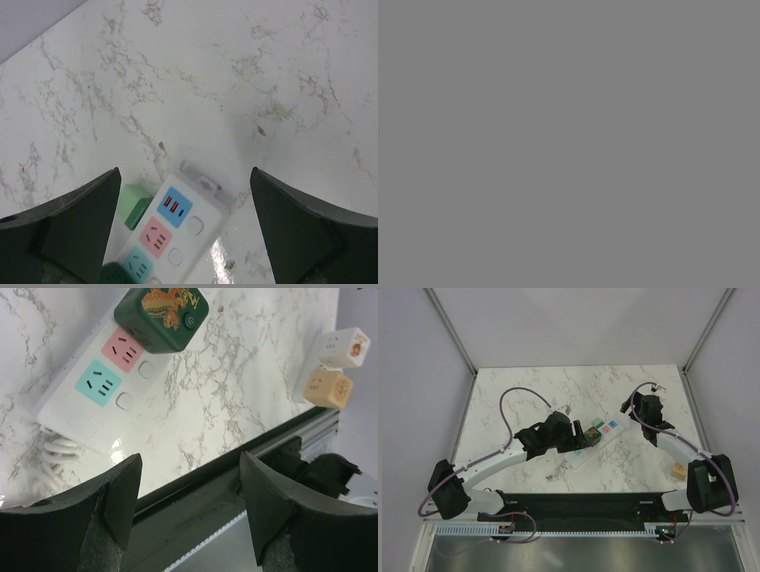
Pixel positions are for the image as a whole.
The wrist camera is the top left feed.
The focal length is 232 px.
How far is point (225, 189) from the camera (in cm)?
26.7
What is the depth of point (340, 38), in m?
0.24
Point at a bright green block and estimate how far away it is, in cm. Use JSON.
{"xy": [134, 204], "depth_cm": 28.2}
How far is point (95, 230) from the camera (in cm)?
10.8
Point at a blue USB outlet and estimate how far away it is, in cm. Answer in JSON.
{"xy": [175, 207], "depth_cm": 25.5}
